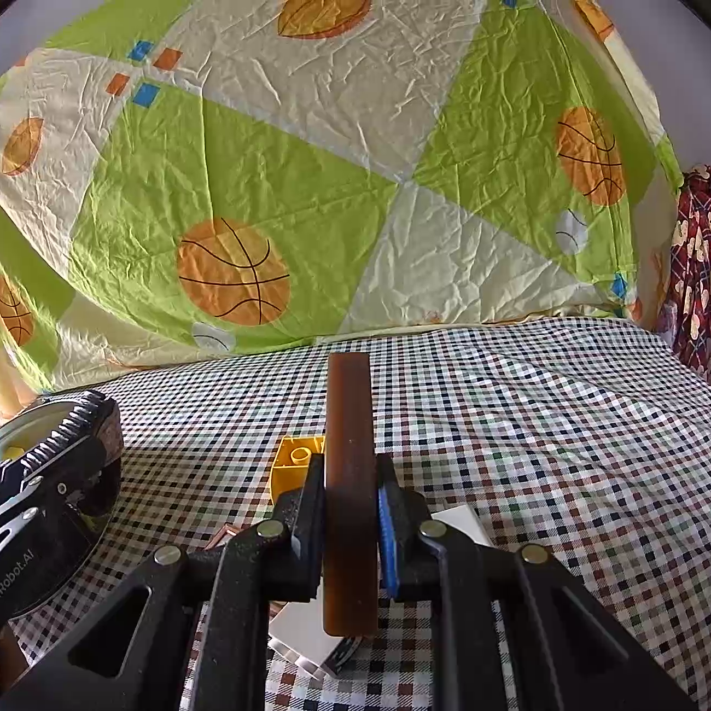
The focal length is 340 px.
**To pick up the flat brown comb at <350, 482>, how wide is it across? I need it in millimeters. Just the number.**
16

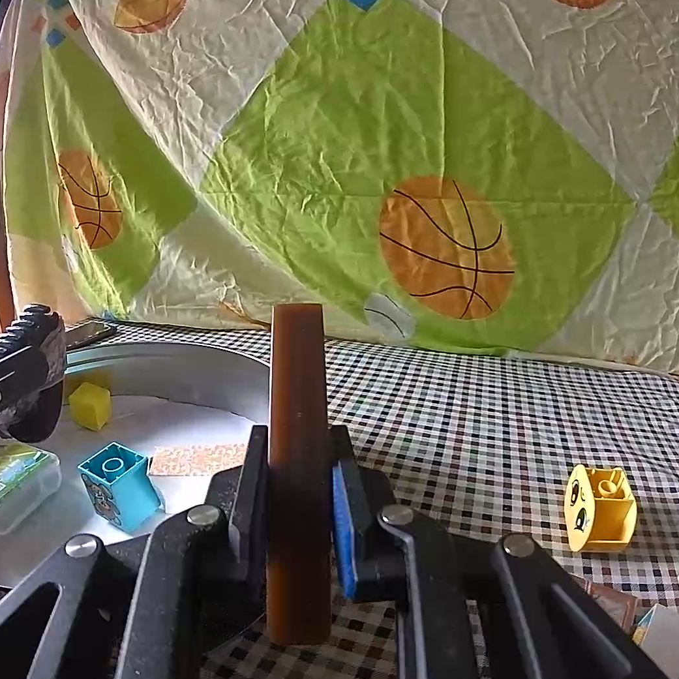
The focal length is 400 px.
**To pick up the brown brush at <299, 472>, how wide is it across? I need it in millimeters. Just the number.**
16

